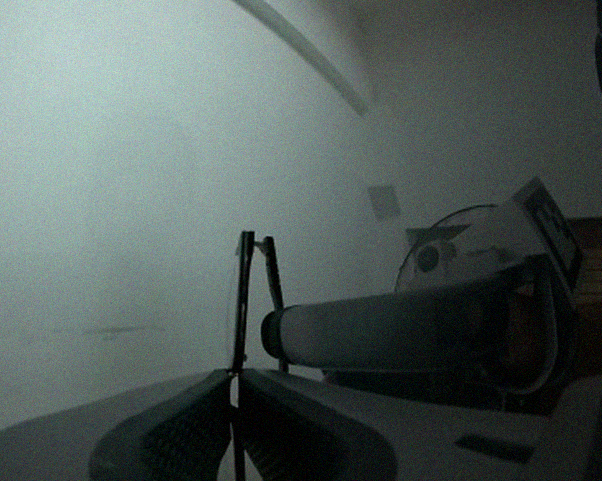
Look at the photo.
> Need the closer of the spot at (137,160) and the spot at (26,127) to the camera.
the spot at (26,127)
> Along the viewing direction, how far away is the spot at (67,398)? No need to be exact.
0.26 m
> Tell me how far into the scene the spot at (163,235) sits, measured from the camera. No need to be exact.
0.45 m
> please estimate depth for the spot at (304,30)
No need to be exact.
0.95 m
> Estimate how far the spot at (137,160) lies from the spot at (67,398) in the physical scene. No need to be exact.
0.49 m
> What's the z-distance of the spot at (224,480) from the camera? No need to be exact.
0.35 m
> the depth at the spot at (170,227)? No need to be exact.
0.47 m
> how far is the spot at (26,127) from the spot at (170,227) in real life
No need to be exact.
0.34 m
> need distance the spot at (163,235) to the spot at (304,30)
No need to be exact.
1.11 m
